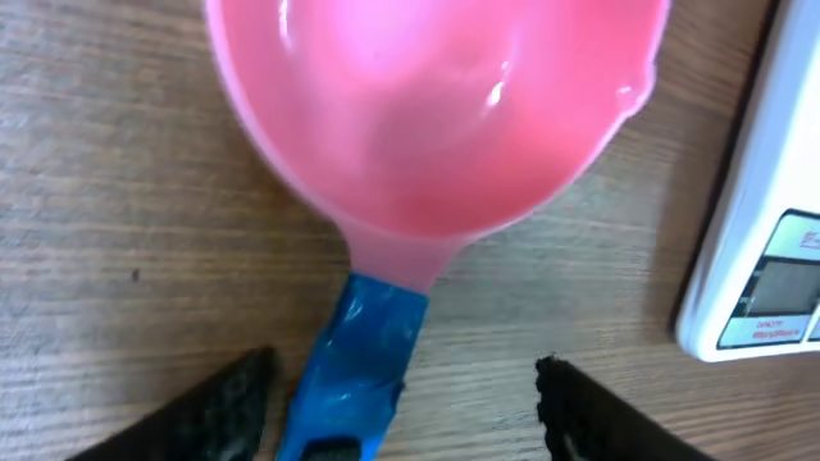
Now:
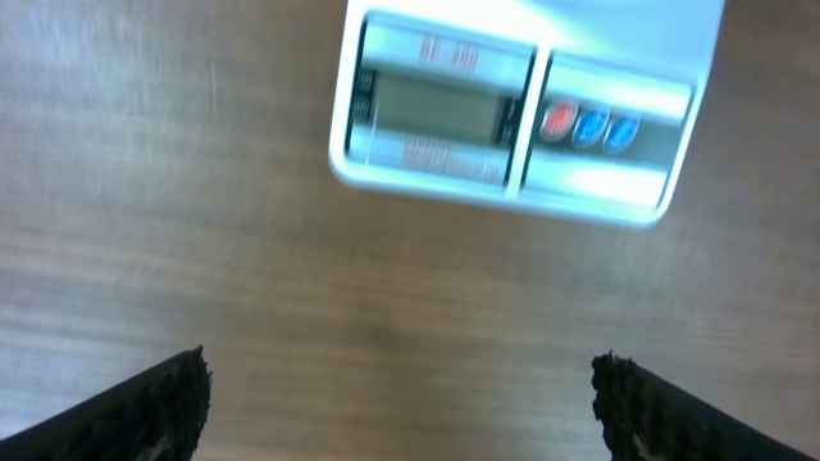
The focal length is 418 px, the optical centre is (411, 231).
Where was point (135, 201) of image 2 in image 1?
[499, 423]
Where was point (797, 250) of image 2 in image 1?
out of view
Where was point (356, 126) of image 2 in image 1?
[731, 324]
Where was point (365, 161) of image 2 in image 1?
[726, 349]
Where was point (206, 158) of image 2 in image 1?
[569, 358]
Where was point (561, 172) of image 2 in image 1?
out of view
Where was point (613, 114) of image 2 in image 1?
out of view
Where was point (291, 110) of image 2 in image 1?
[643, 292]
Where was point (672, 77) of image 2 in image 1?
out of view
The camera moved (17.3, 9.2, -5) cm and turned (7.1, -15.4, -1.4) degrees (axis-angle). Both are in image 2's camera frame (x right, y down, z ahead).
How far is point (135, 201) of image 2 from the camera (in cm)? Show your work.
In image 1: (499, 423)
Lens distortion: small
Corrected for the turn = (499, 423) rotated by (-7.1, 15.4, 1.4) degrees = (632, 519)
Parallax in x = 632 − 135 = 497 px
Pixels from centre = 632 − 411 = 221 px
Depth = (focal length × move right − pixels from centre × move ahead) ÷ parallax = (418 × 17.3 − 221 × (-5)) ÷ 497 = (7231.4 − (-1105)) ÷ 497 = 8336.4 ÷ 497 = 16.8 cm
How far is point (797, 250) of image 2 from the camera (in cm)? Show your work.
In image 1: out of view, so can't triangulate
Estimated depth ≈ 22.1 cm
